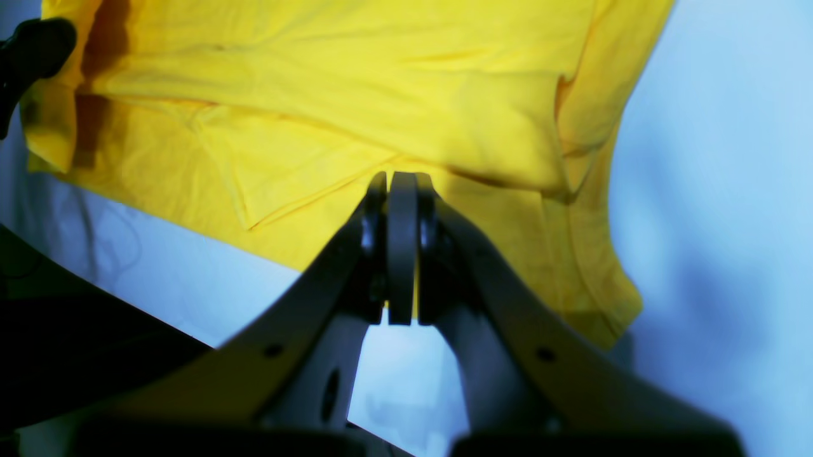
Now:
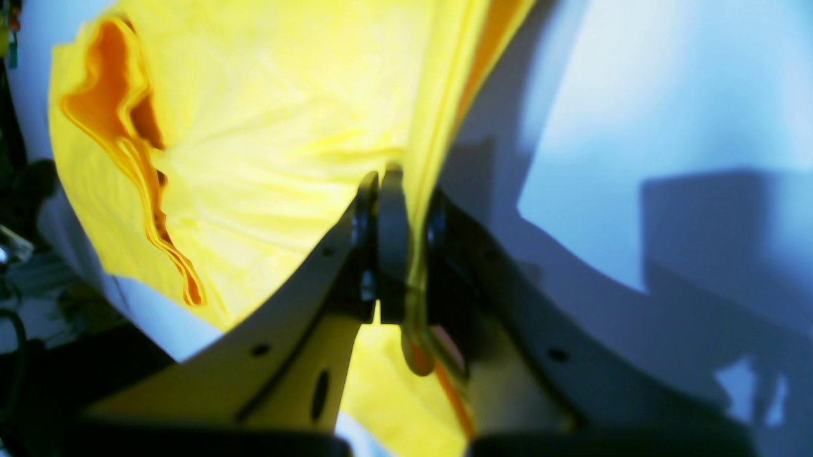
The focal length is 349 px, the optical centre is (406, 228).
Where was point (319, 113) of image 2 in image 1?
[439, 18]
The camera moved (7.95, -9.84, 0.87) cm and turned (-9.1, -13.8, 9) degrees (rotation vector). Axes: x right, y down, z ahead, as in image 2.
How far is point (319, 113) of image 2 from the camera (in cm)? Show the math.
In image 1: (439, 18)
Lens distortion: small
Corrected for the turn = (439, 18) rotated by (9.1, 13.8, -9) degrees = (492, -89)
Shift in y = -89 - 113 = -202 px
Pixels from centre = -89 - 228 = -317 px
Depth = (focal length × move down - pixels from centre × move ahead) / shift = (349 × (-9.84) - (-317) × 0.87) / (-202) = (-3434.16 - (-275.79)) / (-202) = -3158.37 / (-202) = 15.6 cm
